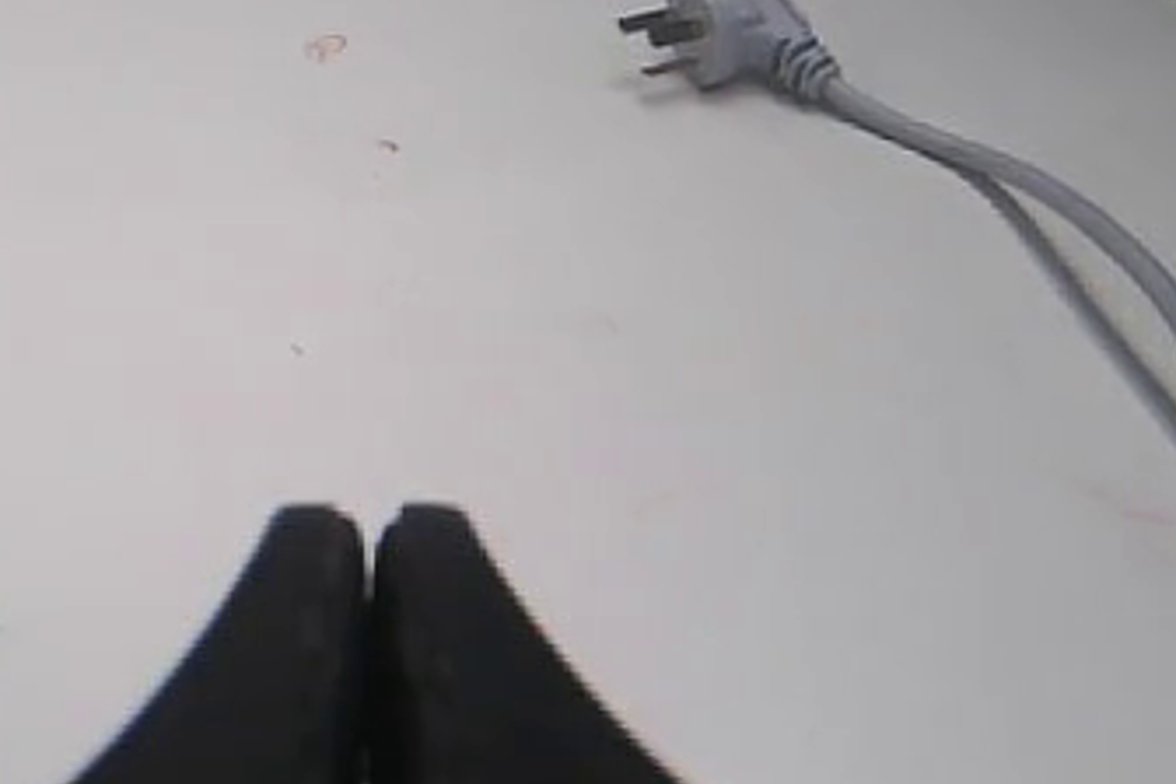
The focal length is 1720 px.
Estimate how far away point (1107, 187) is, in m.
0.469
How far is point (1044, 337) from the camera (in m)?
0.418
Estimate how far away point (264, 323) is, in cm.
44.2
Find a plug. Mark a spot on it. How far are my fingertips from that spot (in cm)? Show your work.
Where the fingertips would meet: pixel (365, 720), depth ≈ 12.0 cm
Plug: pixel (733, 29), depth ≈ 51.5 cm
Forward = object depth − fingertip depth = 51.5 − 12.0 = 39.5 cm
Right of the fingertips ≈ 11.5 cm
Down from the fingertips ≈ -9.5 cm
Total distance = √(forward² + right² + down²) = √(39.5² + 11.5² + (-9.5)²) = 42.2 cm
